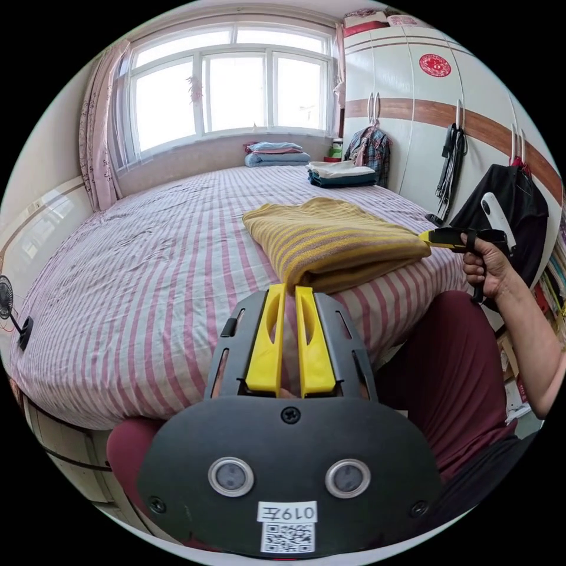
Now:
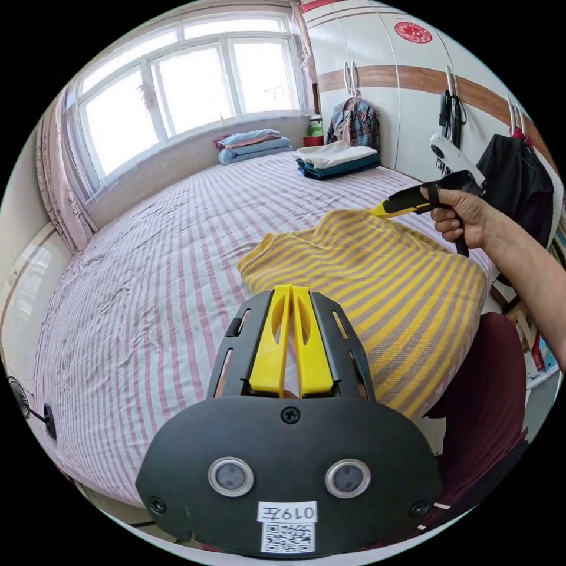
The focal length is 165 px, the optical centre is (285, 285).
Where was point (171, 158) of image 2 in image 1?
[204, 151]
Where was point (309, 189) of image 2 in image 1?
[310, 191]
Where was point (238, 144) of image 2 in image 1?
[264, 151]
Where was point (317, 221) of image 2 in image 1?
hidden
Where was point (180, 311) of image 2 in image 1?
[193, 240]
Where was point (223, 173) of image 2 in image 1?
[246, 172]
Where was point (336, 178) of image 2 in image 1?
[336, 188]
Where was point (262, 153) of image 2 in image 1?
[283, 163]
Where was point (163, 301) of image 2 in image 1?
[181, 235]
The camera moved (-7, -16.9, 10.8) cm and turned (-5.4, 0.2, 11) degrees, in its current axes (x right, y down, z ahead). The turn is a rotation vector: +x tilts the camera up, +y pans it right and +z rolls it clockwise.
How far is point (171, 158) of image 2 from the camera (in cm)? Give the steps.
Match in image 1: (204, 151)
Lens distortion: too large to triangulate
Depth by eye ≈ 121.9 cm
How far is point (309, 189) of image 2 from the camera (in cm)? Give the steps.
Match in image 1: (310, 191)
Lens distortion: too large to triangulate
Depth by eye ≈ 57.5 cm
